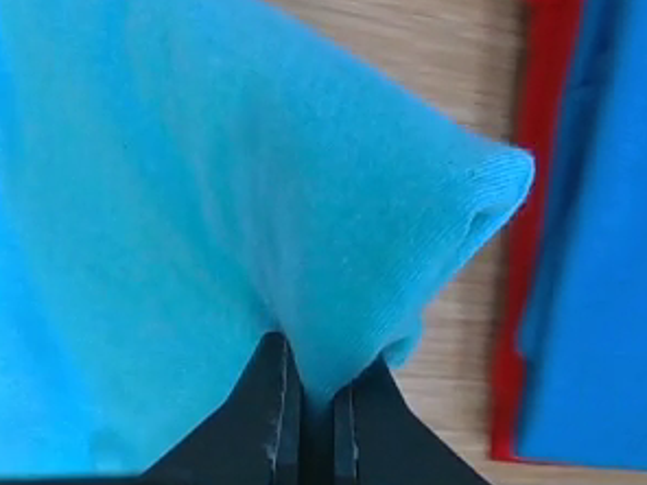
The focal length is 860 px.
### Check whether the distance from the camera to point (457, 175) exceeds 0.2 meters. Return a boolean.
False

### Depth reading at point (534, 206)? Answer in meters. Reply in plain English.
0.275 meters.

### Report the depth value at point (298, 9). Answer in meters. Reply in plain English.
I'd estimate 0.269 meters.

